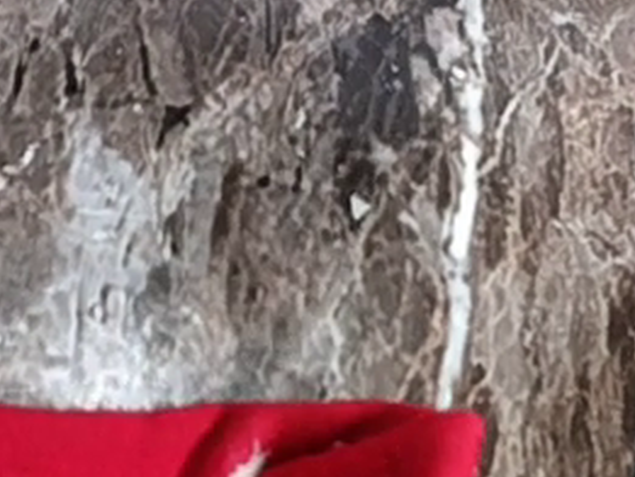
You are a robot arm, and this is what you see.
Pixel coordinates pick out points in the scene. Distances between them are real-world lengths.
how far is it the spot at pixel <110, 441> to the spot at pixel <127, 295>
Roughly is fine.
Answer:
2 centimeters
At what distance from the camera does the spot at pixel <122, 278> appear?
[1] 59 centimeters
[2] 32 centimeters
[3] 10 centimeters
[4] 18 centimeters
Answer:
[3] 10 centimeters
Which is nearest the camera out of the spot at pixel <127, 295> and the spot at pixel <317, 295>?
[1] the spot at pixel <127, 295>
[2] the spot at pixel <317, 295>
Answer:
[1] the spot at pixel <127, 295>
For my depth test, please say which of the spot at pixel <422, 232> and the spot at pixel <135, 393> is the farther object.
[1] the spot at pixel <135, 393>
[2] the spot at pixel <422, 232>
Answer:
[2] the spot at pixel <422, 232>
